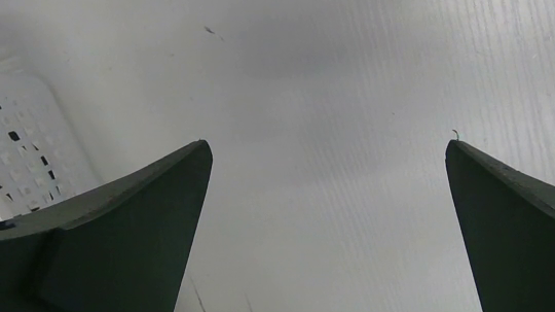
Tell me which way, left or right, the TCP should go for the white basket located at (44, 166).
left
How far forward, along the gripper's axis, is the white basket from the tips of the jaws in cm? Digits only.
5.5
